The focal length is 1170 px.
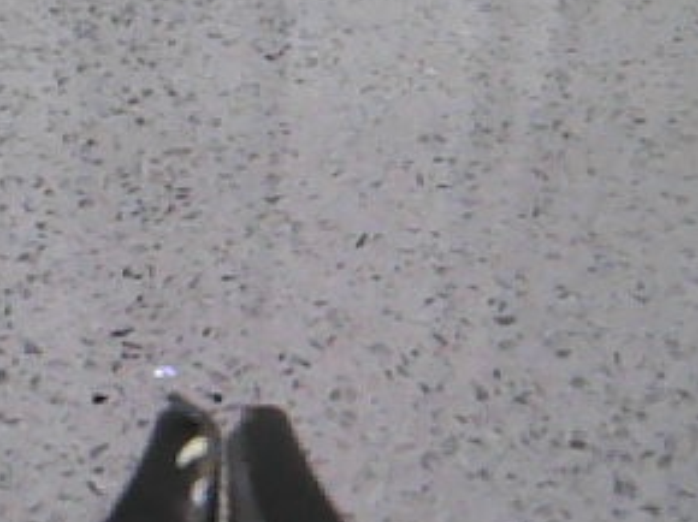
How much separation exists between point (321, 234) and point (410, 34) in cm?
7.6

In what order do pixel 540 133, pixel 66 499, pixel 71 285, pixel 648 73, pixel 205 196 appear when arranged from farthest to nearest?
pixel 648 73 → pixel 540 133 → pixel 205 196 → pixel 71 285 → pixel 66 499

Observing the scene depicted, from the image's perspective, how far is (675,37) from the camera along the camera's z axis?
27.4 centimetres

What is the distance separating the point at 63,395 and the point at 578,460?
0.248 feet

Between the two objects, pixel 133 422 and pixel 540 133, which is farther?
pixel 540 133

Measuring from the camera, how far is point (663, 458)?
0.179 m

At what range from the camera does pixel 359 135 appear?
0.766 feet

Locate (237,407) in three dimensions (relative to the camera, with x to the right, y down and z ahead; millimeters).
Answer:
(-17, 22, 177)

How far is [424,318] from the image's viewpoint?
0.642 feet

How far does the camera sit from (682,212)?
0.734 feet

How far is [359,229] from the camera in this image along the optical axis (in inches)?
8.32

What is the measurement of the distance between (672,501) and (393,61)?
0.388 feet

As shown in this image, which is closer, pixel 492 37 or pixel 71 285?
pixel 71 285

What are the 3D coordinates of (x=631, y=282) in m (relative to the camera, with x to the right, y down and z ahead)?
(0.048, 0.003, 0.208)

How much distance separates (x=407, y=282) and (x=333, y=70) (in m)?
0.068

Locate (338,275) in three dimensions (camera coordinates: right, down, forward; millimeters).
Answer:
(-2, 2, 201)

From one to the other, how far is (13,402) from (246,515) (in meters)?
0.092

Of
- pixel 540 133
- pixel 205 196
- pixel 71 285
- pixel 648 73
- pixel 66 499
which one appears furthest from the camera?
pixel 648 73

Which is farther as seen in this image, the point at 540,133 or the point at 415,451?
the point at 540,133

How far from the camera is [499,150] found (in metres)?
0.234

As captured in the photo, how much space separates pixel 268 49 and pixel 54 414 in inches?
4.37

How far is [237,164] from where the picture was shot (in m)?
0.222

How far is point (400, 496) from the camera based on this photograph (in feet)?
0.551
